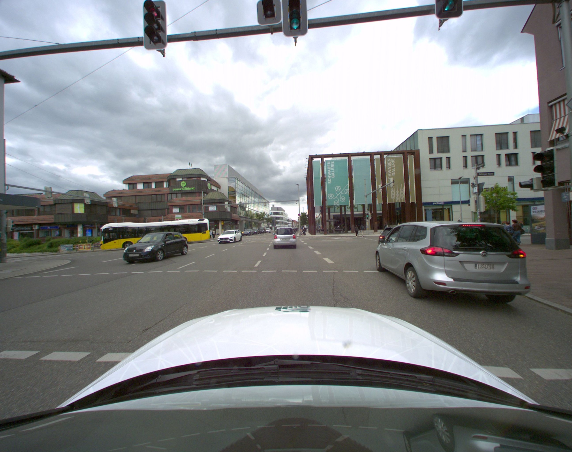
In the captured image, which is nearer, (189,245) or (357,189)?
(189,245)

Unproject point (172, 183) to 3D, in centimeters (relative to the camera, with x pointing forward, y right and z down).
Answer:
(5020, -2749, -960)

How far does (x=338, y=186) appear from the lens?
34.4 metres

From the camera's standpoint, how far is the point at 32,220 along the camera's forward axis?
36969mm

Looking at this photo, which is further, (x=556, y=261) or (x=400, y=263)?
(x=556, y=261)

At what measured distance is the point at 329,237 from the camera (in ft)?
93.1

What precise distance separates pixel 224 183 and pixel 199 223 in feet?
120

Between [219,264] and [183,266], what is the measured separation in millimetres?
1488

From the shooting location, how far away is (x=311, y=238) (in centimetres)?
2711

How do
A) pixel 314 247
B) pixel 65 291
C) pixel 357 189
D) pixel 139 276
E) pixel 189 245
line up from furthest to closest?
pixel 357 189 → pixel 314 247 → pixel 189 245 → pixel 139 276 → pixel 65 291

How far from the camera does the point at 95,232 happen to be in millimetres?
40299

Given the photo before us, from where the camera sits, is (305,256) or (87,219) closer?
(305,256)

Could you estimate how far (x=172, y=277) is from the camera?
6689 millimetres

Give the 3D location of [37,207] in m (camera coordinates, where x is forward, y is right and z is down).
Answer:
(12.30, -14.51, -0.97)

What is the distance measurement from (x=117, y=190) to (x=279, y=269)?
61153mm

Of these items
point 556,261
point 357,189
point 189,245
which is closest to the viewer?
point 556,261

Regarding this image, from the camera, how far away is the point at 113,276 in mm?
7160

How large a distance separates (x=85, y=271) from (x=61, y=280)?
1.83 meters

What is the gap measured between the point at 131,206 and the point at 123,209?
273 centimetres

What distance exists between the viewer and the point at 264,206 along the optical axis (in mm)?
35800

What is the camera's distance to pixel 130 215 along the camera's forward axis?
51173mm

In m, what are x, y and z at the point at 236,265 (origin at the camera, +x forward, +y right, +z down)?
(8.65, -2.15, 1.64)

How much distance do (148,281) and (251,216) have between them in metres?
60.4
